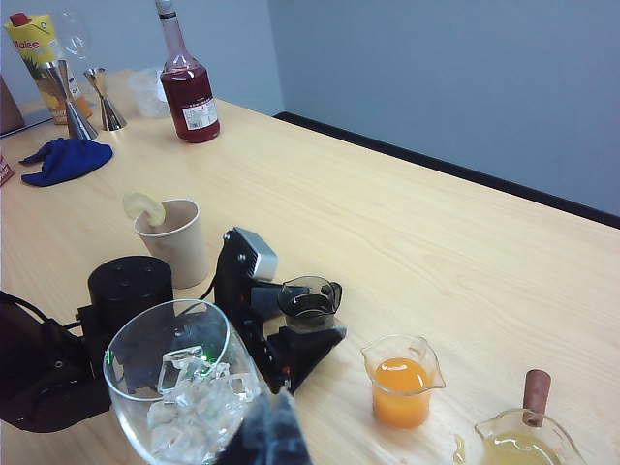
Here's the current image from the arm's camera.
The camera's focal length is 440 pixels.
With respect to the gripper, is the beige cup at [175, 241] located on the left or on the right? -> The beige cup at [175, 241]? left.
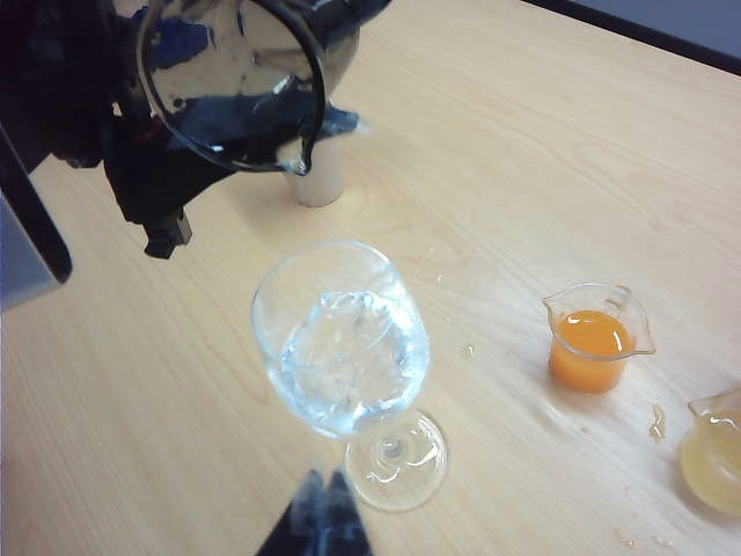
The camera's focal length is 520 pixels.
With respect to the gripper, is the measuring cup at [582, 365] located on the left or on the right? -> The measuring cup at [582, 365]? right.
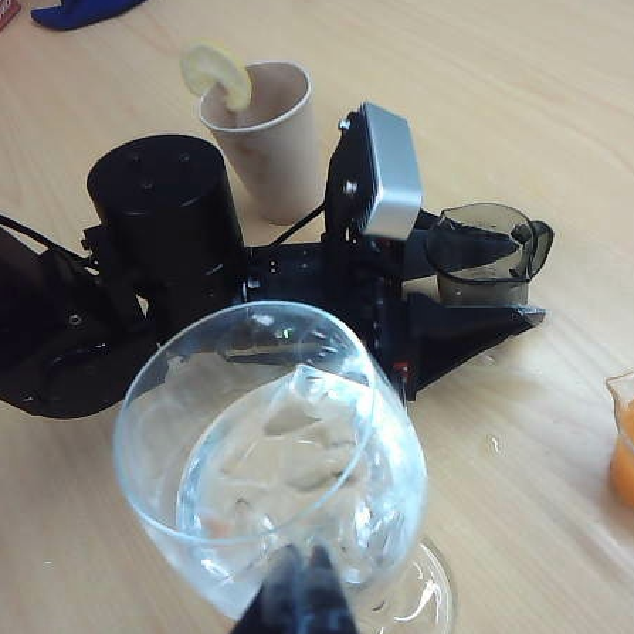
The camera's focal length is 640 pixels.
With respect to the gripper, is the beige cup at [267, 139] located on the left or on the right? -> The beige cup at [267, 139]? left.
